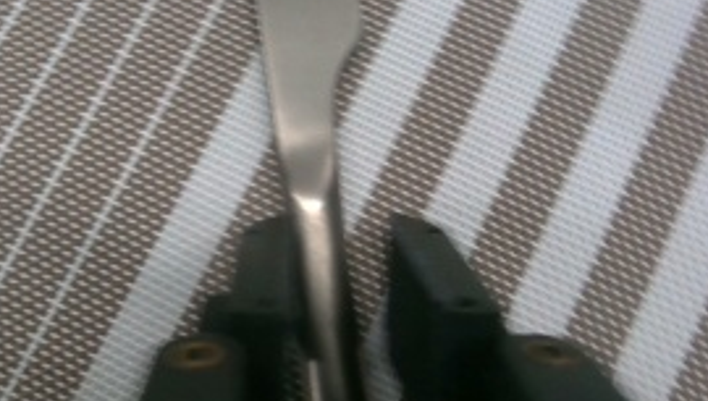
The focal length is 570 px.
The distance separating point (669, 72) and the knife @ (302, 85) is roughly 7.6 cm.
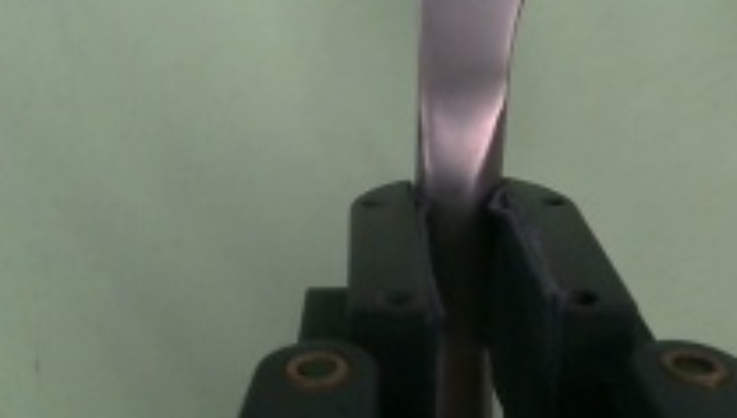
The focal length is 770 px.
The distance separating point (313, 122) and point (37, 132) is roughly 6.8 cm.
